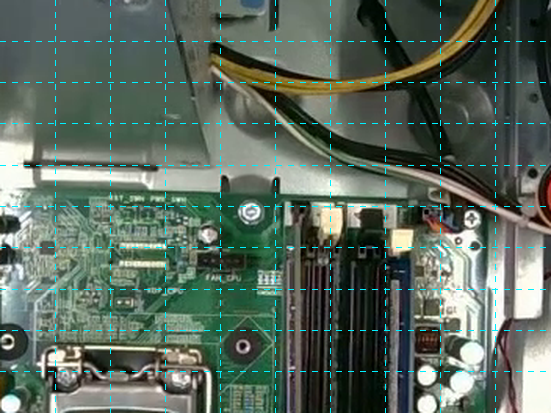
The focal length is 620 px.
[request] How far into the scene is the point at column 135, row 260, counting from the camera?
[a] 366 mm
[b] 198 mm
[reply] b
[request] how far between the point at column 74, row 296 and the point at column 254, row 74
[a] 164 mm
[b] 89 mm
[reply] b
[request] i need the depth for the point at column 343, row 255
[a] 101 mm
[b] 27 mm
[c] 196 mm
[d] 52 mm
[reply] c
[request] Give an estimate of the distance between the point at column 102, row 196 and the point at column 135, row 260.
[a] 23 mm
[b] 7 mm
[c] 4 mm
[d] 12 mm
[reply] a
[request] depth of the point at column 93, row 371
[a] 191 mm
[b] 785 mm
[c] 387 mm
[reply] a
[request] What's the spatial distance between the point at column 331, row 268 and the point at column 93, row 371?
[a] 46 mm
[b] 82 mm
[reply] b
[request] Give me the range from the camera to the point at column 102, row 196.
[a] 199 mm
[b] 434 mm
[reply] a
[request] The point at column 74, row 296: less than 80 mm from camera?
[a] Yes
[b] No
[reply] b
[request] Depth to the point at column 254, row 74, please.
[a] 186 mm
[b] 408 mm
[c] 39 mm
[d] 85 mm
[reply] a
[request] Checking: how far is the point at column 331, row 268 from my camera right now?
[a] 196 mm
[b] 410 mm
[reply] a
